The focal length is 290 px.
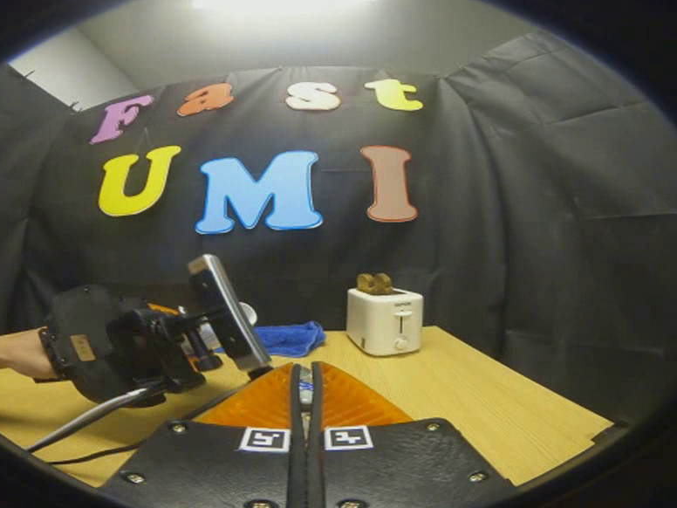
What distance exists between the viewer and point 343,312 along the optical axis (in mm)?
772

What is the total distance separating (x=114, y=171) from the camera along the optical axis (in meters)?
0.698

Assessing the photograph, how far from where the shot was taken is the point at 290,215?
75.4cm

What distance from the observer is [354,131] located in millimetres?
822

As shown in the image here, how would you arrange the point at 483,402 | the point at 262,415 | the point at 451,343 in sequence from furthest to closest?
the point at 451,343
the point at 483,402
the point at 262,415

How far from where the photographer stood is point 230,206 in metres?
0.748

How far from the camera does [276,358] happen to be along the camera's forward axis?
53.3 centimetres

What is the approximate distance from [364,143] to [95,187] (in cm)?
97.0

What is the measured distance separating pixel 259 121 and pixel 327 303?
0.714 meters

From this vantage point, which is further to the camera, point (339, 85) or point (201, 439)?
point (339, 85)

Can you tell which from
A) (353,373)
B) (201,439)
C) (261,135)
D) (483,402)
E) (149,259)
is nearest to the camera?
(201,439)

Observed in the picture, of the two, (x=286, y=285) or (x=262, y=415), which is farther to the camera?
(x=286, y=285)

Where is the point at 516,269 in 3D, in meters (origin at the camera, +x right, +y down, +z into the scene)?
(0.478, 0.039, 0.617)

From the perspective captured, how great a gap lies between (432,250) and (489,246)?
0.590ft

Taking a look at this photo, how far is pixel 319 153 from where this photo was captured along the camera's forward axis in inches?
31.31

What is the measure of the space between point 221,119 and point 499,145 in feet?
3.099

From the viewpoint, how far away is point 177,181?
744 mm

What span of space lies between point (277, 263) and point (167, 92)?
3.225 ft

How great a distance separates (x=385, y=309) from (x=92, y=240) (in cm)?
94.6

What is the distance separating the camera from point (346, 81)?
891mm

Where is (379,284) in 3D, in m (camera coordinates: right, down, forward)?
(0.096, 0.079, 0.623)

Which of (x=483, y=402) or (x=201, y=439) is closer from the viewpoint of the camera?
(x=201, y=439)

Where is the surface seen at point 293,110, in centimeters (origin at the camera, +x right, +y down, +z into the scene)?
(-13.3, -57.3, 83.5)
